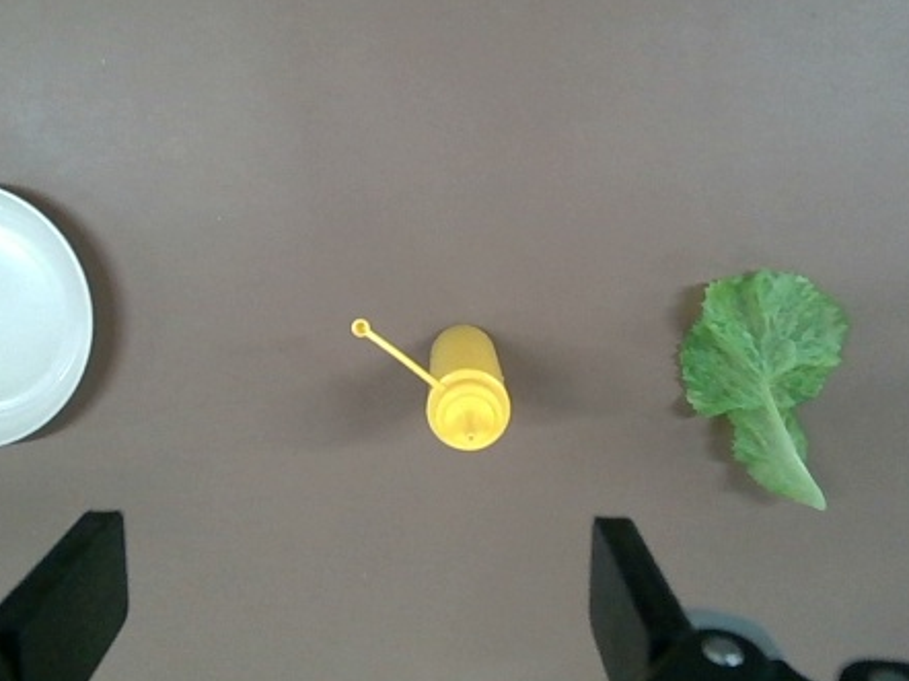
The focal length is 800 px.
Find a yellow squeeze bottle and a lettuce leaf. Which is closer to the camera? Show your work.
Yellow squeeze bottle: pixel (469, 398), depth: about 44.3 cm
Lettuce leaf: pixel (764, 346), depth: about 56.1 cm
Depths: 44.3 < 56.1
Closer: yellow squeeze bottle
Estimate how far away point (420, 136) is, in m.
0.577
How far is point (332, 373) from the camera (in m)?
0.594
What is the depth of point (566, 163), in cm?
57.5
